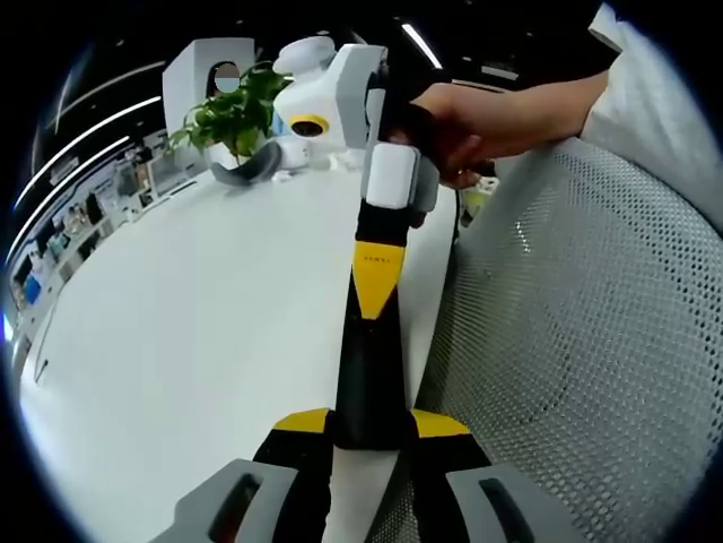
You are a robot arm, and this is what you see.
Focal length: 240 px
Tell me how far into the scene the black remote at 368,379 sits, measured from the camera.
Options: 20.7 cm | 34.7 cm | 58.1 cm | 12.4 cm
12.4 cm
Tell me how far into the scene the white table at 192,328 sits, measured from the camera.
Options: 9.1 cm | 16.7 cm | 56.4 cm | 30.7 cm
16.7 cm
Tell me how far into the scene the spot at pixel 375,311 sits, measured from the camera.
Options: 12.9 cm | 22.1 cm
12.9 cm
Tell me how far into the scene the spot at pixel 188,165 sits, measured from the camera.
Options: 177.8 cm | 107.7 cm | 293.4 cm
177.8 cm
Tell me how far into the scene the spot at pixel 236,203 sits, measured from the camera.
Options: 18.8 cm | 38.2 cm
38.2 cm
Tell me how far into the scene the spot at pixel 191,234 sits, measured from the camera.
Options: 61.9 cm | 30.7 cm
30.7 cm
